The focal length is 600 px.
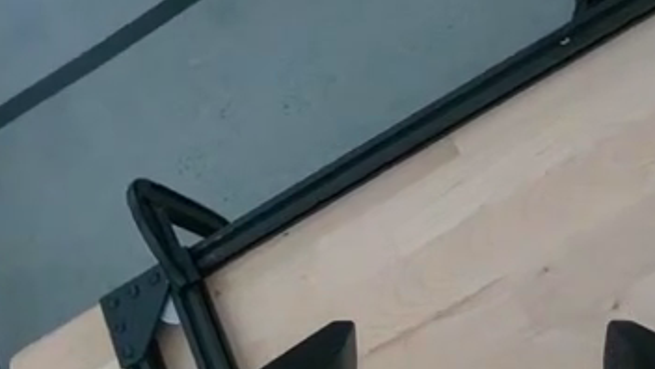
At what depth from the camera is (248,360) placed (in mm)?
454

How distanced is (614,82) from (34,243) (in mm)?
1639

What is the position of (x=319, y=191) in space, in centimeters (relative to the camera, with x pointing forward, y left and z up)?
(45.6, 0.5, -0.5)

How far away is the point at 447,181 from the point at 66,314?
141.7 centimetres

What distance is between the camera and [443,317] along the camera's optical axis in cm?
40.7

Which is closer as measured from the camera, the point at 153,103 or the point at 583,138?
the point at 583,138

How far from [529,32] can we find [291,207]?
107.9cm

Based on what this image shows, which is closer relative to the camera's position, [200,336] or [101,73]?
[200,336]

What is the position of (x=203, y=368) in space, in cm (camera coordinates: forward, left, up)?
(44.4, 8.8, -13.3)

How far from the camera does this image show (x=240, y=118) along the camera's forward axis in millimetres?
1588

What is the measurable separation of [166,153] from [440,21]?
0.76 m

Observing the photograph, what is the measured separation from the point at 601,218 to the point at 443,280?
11.7cm

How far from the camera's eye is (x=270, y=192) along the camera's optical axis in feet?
4.86

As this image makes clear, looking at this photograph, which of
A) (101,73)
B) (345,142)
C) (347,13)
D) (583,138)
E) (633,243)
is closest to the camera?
(633,243)

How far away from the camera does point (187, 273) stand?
0.47 metres

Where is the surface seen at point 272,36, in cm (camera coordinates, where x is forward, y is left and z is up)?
(163.1, 13.1, 37.4)

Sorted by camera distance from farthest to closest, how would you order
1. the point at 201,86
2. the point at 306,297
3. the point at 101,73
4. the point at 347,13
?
the point at 101,73, the point at 201,86, the point at 347,13, the point at 306,297

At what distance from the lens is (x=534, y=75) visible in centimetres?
42.7

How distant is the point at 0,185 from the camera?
1.83m

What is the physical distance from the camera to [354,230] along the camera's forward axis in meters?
0.45

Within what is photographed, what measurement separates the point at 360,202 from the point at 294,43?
1201 millimetres

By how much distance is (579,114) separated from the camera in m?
0.41

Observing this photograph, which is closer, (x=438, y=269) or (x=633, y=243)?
(x=633, y=243)
